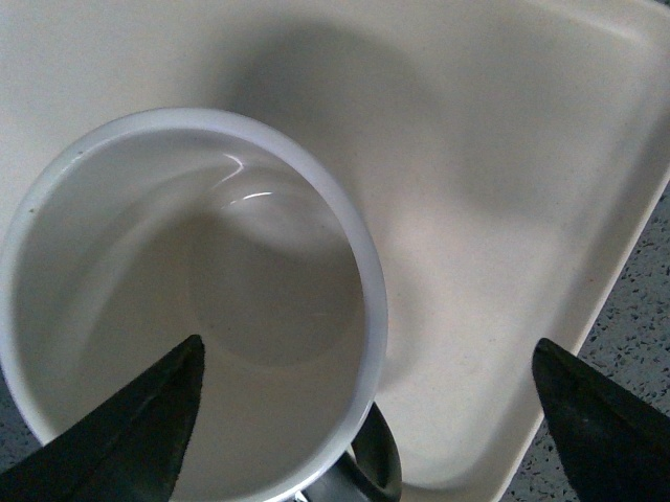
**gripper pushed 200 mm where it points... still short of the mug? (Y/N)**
N

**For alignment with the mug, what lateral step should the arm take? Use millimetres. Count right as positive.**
-67

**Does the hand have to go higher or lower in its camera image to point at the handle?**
down

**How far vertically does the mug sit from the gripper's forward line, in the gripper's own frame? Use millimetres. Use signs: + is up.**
2

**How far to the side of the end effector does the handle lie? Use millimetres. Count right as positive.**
2

